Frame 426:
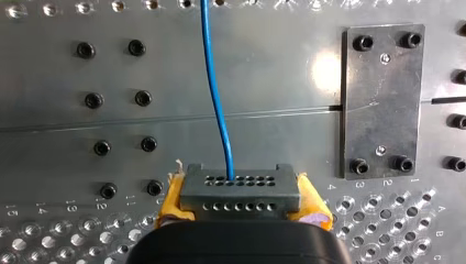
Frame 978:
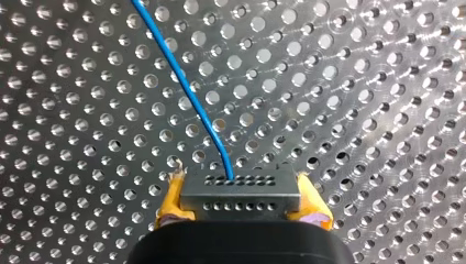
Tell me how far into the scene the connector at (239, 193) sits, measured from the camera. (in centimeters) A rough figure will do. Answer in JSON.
{"result_cm": 11}
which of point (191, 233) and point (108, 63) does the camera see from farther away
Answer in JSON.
{"result": "point (108, 63)"}
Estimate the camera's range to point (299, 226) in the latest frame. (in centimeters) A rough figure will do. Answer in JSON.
{"result_cm": 8}
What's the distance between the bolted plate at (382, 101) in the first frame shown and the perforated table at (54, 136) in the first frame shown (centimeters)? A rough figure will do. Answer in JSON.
{"result_cm": 21}
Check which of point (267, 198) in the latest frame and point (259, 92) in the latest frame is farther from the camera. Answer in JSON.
{"result": "point (259, 92) in the latest frame"}
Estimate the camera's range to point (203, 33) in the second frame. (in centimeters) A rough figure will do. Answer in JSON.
{"result_cm": 22}
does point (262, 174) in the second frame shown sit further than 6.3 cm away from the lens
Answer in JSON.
{"result": true}
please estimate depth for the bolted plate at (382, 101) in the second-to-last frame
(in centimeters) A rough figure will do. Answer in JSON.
{"result_cm": 22}
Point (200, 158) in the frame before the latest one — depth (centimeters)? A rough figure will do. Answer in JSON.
{"result_cm": 22}
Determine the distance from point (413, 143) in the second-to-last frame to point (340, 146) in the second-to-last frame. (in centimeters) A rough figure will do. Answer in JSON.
{"result_cm": 5}
